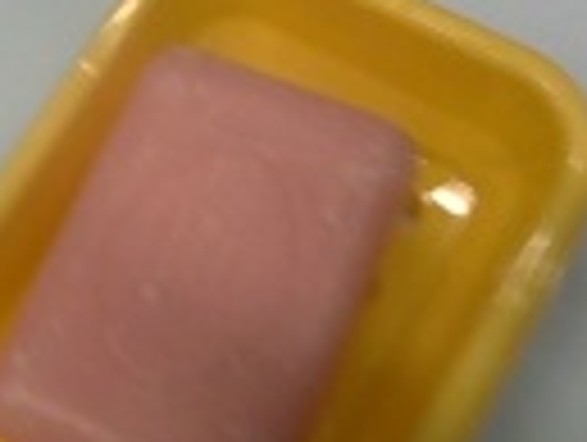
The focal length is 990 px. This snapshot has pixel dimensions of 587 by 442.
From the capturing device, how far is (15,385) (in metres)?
0.158

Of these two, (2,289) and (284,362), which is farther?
(2,289)

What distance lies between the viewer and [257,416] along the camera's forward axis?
0.507ft

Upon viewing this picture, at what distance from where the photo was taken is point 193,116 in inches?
6.74

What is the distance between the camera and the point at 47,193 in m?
0.179

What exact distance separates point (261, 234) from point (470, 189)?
52 millimetres

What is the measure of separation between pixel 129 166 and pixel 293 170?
0.028 m

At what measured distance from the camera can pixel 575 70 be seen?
0.219 meters

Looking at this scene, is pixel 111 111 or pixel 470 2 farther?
pixel 470 2

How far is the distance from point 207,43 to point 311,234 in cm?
5.6

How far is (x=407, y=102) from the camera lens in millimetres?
199

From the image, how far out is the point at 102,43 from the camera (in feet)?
0.599

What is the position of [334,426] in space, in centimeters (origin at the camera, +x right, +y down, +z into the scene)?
(0.7, 3.7, 18.3)

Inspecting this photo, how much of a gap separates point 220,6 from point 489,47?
5.3cm

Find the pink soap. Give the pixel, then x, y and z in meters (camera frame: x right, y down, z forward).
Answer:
(207, 284), at (-0.014, 0.010, 0.161)

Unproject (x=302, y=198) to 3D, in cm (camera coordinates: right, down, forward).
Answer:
(0.1, -0.4, 16.6)

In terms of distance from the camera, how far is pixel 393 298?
192 mm

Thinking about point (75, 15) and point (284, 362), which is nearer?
point (284, 362)
